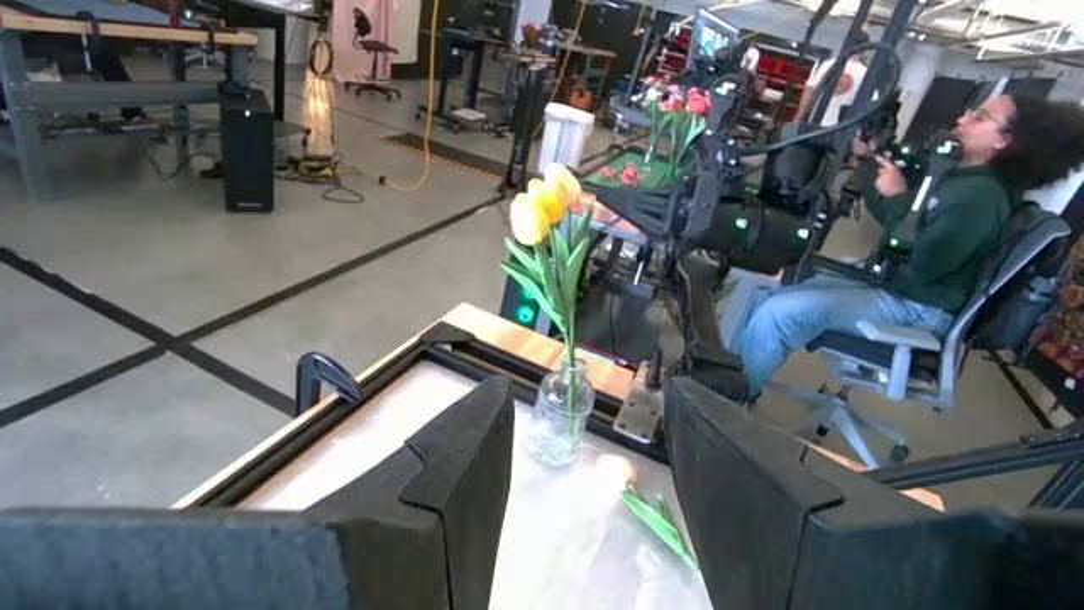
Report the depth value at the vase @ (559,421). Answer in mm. 629
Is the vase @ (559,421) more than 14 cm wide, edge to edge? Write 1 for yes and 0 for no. 0
